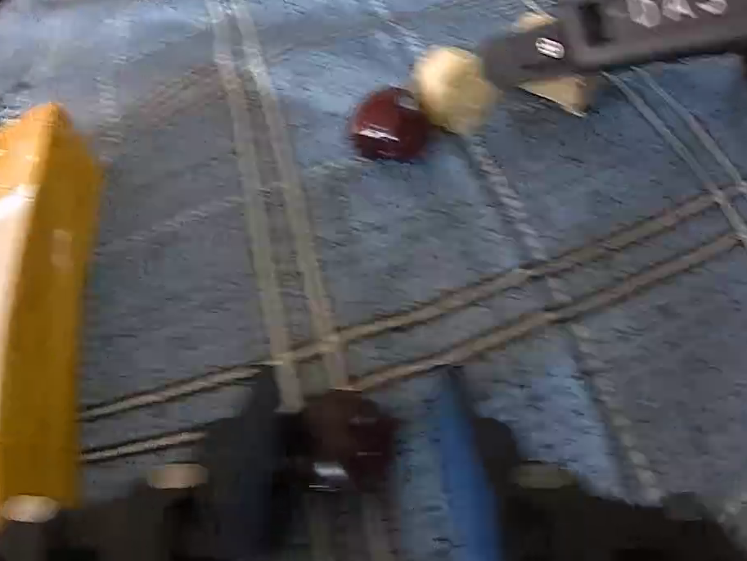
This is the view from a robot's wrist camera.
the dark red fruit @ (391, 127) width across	3 centimetres
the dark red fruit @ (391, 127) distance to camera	17 centimetres
